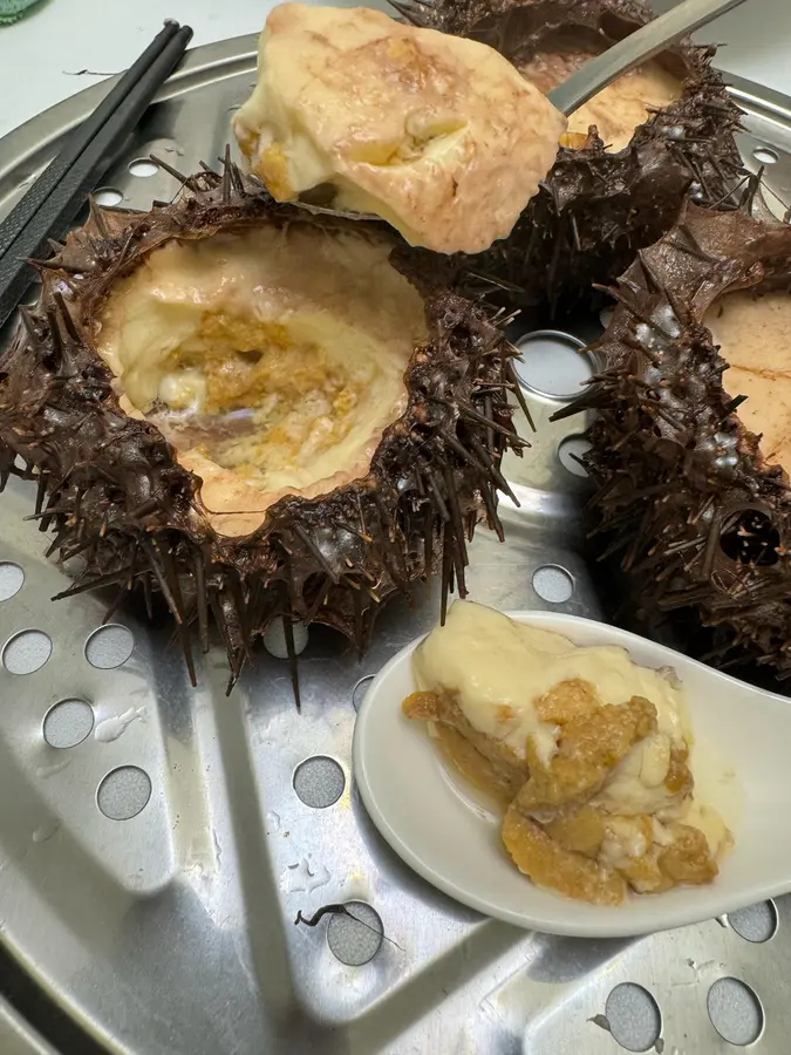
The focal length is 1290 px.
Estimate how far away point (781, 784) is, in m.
0.196
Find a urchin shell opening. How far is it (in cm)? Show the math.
Pixel: (265, 359)
Edge pixels: (115, 385), (427, 331)
Apparent span = sqrt((427 - 115)^2 + (385 - 331)^2) = 317 px
Real span ≈ 5.1 cm
Depth = focal length * real span / apparent span = 1290 * 5.1 / 317 = 20.8 cm
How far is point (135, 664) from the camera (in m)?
0.214
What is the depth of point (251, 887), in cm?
19.7
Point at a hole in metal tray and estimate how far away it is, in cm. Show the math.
Pixel: (735, 1012)
Edge pixels: (718, 978), (751, 1043)
Apparent span = sqrt((751 - 718)^2 + (1043 - 978)^2) = 73 px
Real span ≈ 1.1 cm
Depth = focal length * real span / apparent span = 1290 * 1.1 / 73 = 19.4 cm
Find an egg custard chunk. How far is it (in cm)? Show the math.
Pixel: (570, 754)
Edge pixels: (436, 627), (703, 883)
Apparent span = sqrt((703 - 436)^2 + (883 - 627)^2) = 370 px
Real span ≈ 5.3 cm
Depth = focal length * real span / apparent span = 1290 * 5.3 / 370 = 18.5 cm
